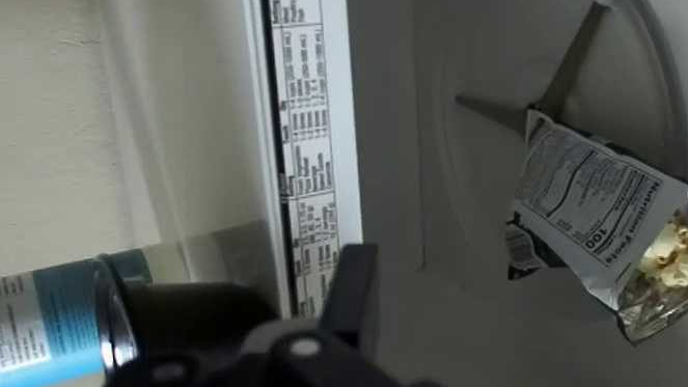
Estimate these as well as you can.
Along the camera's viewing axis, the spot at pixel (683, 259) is 37.1 cm out.
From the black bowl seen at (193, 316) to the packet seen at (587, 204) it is 24.0 cm.
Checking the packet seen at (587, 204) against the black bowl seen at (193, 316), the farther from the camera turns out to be the packet.
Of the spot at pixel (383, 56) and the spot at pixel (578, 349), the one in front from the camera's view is the spot at pixel (578, 349).
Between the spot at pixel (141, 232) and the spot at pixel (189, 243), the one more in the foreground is the spot at pixel (189, 243).
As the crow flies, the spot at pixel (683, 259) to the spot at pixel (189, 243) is 26.1 cm.
